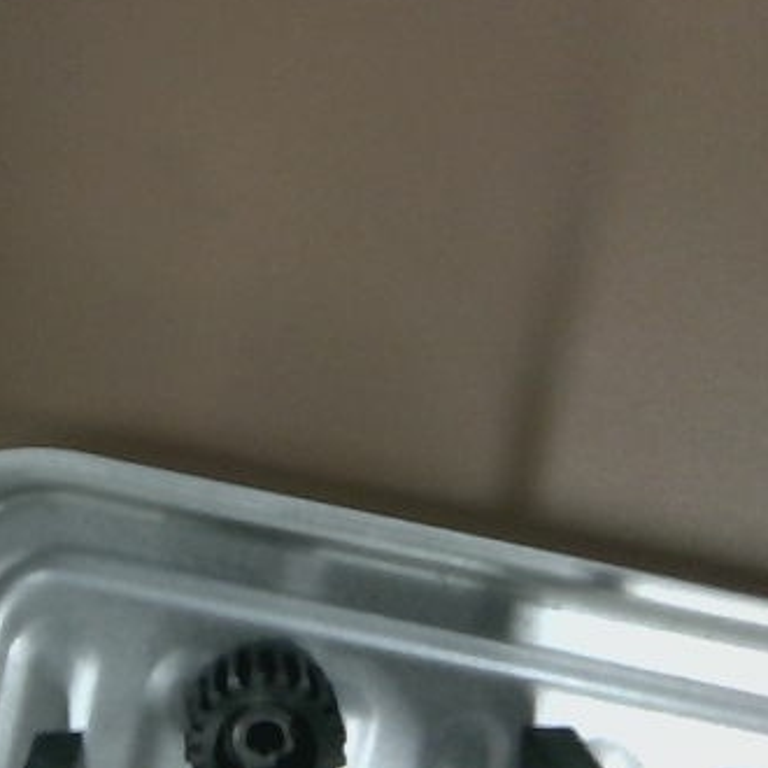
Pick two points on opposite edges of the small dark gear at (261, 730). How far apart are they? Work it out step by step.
True size ≈ 2.1 cm
Edge pixels: (187, 730), (343, 730)
Size in the image = 343 − 187 = 156 px
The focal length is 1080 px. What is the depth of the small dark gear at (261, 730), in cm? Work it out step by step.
Distance = focal length × true size / size in the image = 1080 × 2.1 / 156 = 14.5 cm
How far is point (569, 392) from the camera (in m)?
0.149
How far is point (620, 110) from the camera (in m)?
0.146
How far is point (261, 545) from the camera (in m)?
0.146
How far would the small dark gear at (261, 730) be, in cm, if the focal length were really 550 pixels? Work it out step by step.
Distance = focal length × true size / size in the image = 550 × 2.1 / 156 = 7.4 cm
